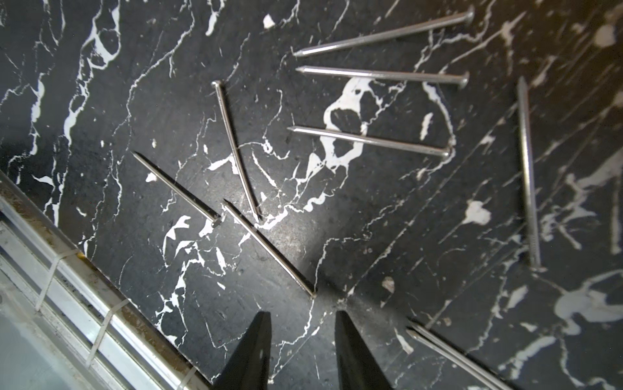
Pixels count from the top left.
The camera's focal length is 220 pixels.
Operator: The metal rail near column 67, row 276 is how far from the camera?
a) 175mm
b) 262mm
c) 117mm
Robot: a
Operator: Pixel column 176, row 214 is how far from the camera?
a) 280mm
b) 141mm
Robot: b
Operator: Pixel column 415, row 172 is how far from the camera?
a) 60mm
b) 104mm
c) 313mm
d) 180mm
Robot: b
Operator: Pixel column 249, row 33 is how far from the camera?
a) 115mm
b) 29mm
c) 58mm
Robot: a
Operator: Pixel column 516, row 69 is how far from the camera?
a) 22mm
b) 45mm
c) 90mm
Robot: c
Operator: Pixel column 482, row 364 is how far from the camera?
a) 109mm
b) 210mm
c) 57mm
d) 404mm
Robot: a
